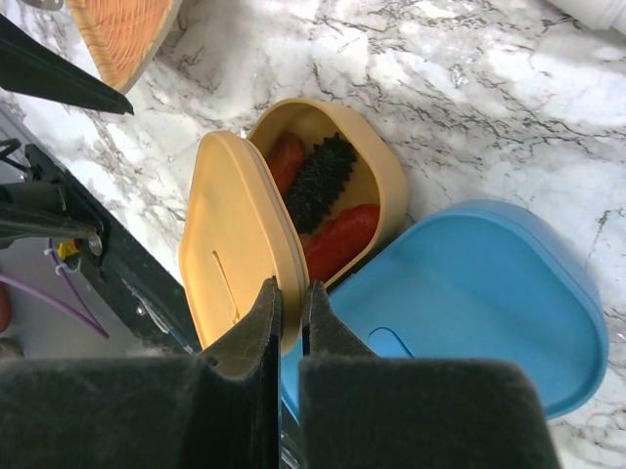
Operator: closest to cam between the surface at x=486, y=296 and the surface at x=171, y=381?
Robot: The surface at x=171, y=381
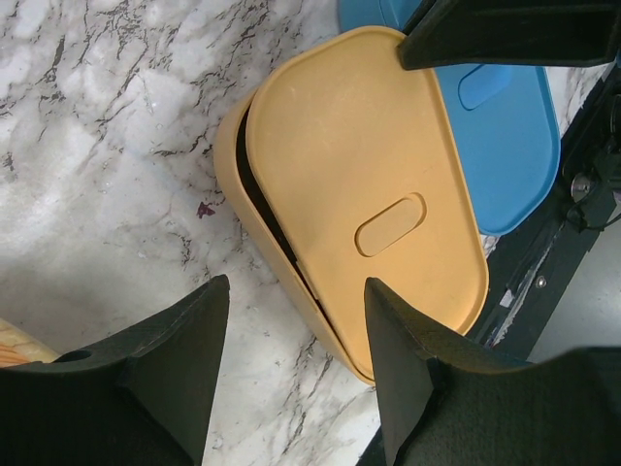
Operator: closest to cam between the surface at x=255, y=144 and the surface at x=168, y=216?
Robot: The surface at x=255, y=144
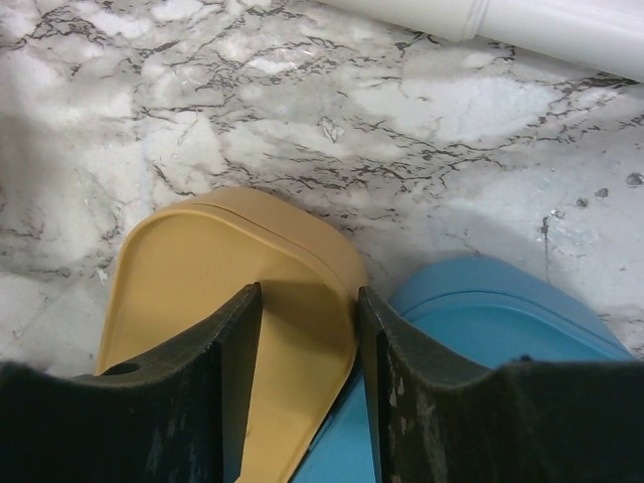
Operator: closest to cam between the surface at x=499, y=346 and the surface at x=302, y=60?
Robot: The surface at x=499, y=346
